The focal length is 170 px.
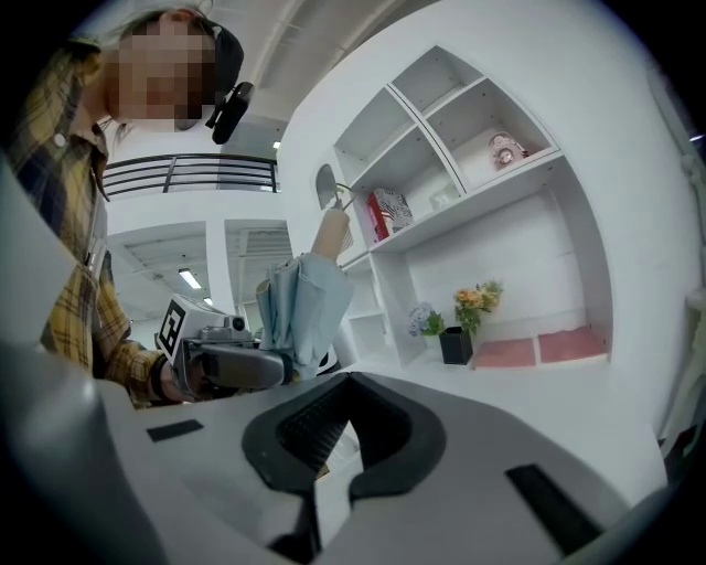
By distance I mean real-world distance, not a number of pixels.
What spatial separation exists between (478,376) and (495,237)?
48.5cm

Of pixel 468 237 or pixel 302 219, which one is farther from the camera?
pixel 302 219

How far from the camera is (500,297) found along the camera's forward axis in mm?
505

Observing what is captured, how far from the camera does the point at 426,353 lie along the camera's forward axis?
27.18 inches

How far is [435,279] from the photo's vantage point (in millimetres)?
709

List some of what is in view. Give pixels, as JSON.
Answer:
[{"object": "umbrella", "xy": [297, 305]}]

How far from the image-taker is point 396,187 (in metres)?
0.74

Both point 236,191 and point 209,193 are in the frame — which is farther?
point 236,191

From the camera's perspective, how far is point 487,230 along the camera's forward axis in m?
0.51

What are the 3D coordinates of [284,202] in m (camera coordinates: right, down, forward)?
(-0.933, -1.145, 2.013)

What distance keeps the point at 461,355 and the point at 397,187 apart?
0.79 meters

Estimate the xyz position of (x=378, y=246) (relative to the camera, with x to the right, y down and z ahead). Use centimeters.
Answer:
(10.0, -15.6, 62.5)

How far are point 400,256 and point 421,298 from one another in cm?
22.9

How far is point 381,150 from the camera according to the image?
2.510 ft

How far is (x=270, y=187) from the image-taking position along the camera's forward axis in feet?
7.14

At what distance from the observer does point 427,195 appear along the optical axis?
65.5cm

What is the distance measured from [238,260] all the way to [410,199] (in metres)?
3.20

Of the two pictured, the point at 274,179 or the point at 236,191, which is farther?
the point at 274,179
